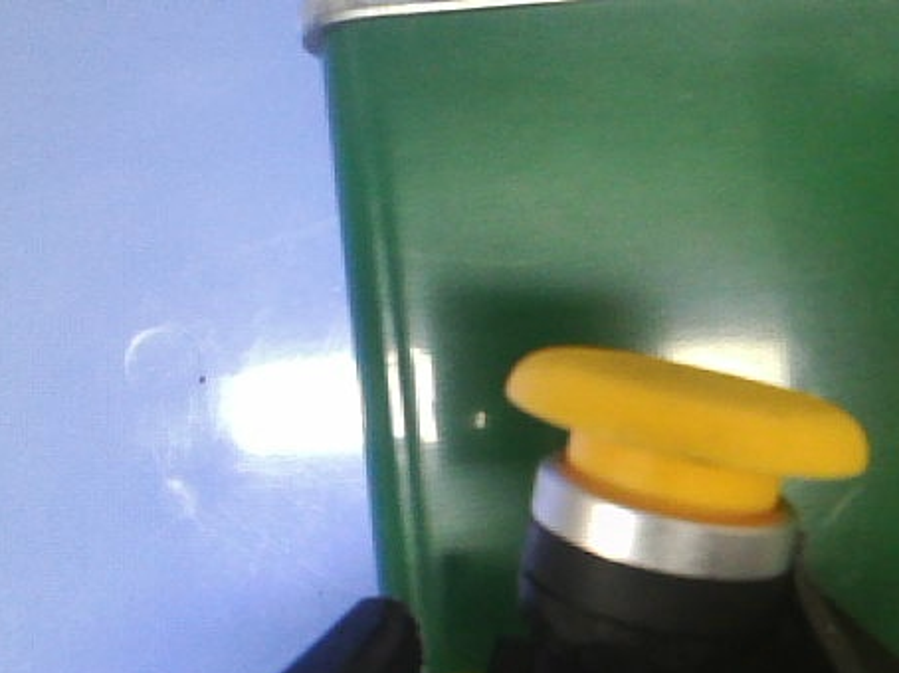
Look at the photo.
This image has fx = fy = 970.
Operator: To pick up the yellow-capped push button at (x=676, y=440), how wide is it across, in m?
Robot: 0.016 meters
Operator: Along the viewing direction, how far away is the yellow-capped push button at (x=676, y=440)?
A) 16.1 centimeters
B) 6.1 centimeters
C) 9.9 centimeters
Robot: C
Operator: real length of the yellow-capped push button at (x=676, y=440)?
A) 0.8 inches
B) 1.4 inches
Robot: B
